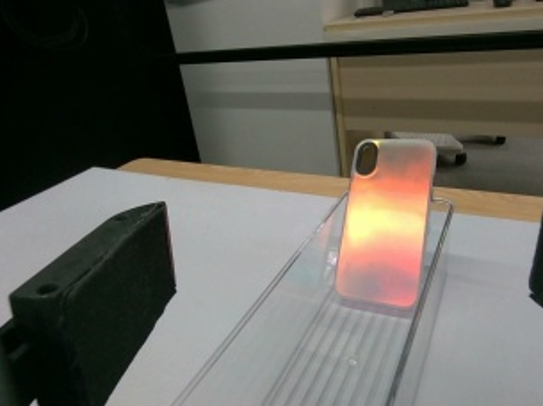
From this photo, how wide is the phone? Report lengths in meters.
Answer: A gripper closing on the phone needs an opening of about 0.070 metres.
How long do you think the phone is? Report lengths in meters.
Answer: Measured along its longest side, the phone is about 0.142 metres.
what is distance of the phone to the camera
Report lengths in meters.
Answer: The phone is at a depth of 0.326 metres.
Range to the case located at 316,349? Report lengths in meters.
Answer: In this image, the depth of the case located at 316,349 is roughly 0.293 metres.
